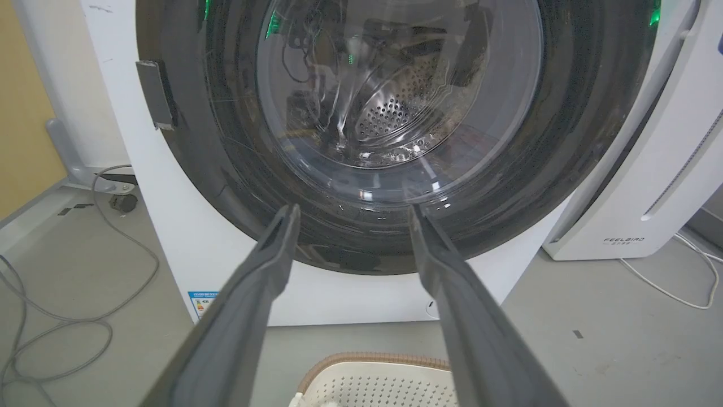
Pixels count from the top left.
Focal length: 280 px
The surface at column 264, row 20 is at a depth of 10.4 inches.
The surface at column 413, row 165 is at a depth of 15.8 inches.
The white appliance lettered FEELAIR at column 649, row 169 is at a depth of 23.5 inches.
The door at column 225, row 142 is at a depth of 11.5 inches.
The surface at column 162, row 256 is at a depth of 27.3 inches.
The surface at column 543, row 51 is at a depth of 11.3 inches.
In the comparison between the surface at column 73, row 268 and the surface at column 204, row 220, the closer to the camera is the surface at column 204, row 220.
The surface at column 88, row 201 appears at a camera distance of 33.0 inches.
